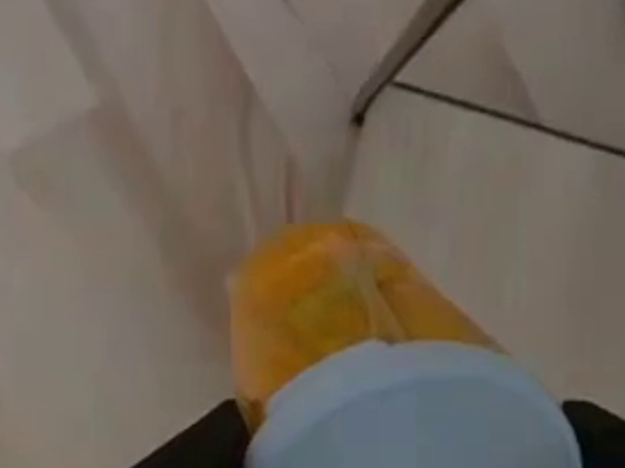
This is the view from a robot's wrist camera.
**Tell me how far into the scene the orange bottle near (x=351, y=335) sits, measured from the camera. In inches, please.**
Approx. 3.9 inches.

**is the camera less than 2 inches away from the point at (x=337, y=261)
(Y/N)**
N.

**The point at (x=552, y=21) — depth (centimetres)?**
Approx. 29.4 centimetres.

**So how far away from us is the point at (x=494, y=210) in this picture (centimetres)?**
Approx. 24.7 centimetres.

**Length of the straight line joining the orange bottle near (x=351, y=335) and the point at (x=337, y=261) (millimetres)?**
Approx. 28 millimetres.

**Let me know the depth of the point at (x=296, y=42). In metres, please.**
Approx. 0.287 metres.

